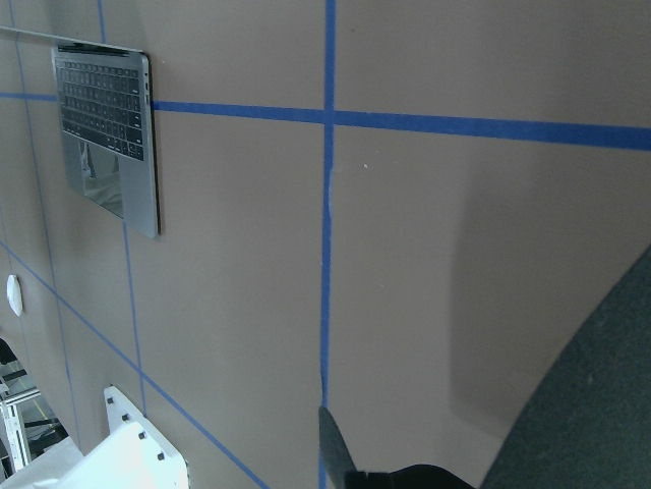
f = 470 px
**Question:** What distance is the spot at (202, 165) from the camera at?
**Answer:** That's 47.8 centimeters.

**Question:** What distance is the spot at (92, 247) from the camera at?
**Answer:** That's 77.7 centimeters.

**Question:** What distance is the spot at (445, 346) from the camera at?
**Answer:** That's 30.8 centimeters.

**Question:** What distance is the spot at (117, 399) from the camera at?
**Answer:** That's 73.3 centimeters.

